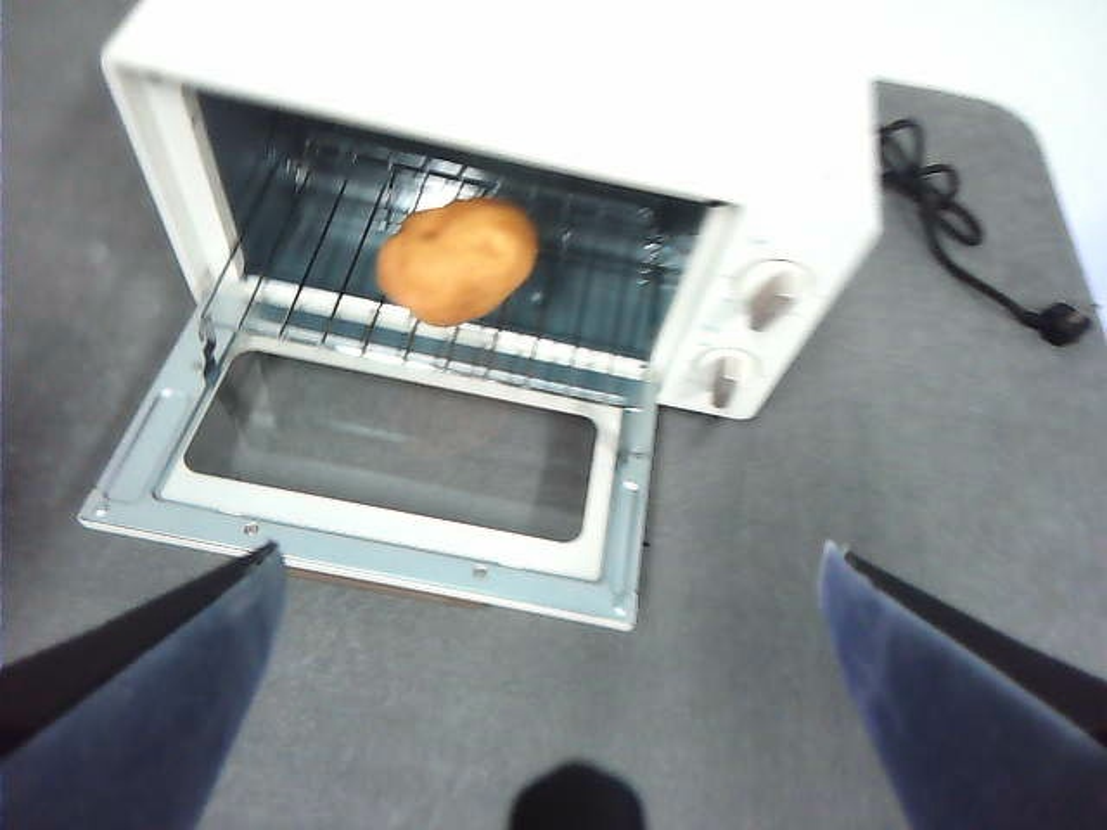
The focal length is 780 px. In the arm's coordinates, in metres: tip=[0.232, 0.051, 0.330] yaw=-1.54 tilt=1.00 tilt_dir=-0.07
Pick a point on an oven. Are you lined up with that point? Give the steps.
Oven: at (518, 87)
Spot straight below the gripper: below the picture
Error right in the picture ≈ -0.009 m
Error up in the picture ≈ 0.282 m
Picture right, in the arm's axes = (cos(yaw), sin(yaw)) = (cos(-1.54), sin(-1.54)) = (0.031, -1.000)
Picture up, in the arm's axes = (-sin(yaw), cos(yaw)) = (1.000, 0.031)
Move = error right × picture right + error up × picture up = -0.009 × (0.031, -1.000) + 0.282 × (1.000, 0.031) = (0.282, 0.018) m
New position = tip + move = (0.232, 0.051) + (0.282, 0.018) = (0.514, 0.069) m
Distance to move = √(0.282² + 0.018²) = 0.283 m
Lined up (within 0.02 m)? 0.283 ≥ 0.02, so no
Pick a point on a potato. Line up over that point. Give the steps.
Potato: at (457, 260)
Spot straight below the gripper: below the picture
Error right in the picture ≈ -0.030 m
Error up in the picture ≈ 0.244 m
Picture right, in the arm's axes = (cos(yaw), sin(yaw)) = (cos(-1.54), sin(-1.54)) = (0.031, -1.000)
Picture up, in the arm's axes = (-sin(yaw), cos(yaw)) = (1.000, 0.031)
Move = error right × picture right + error up × picture up = -0.030 × (0.031, -1.000) + 0.244 × (1.000, 0.031) = (0.243, 0.038) m
New position = tip + move = (0.232, 0.051) + (0.243, 0.038) = (0.475, 0.089) m
Distance to move = √(0.243² + 0.038²) = 0.246 m
Already lined up (within 0.02 m)? 0.246 ≥ 0.02, so no
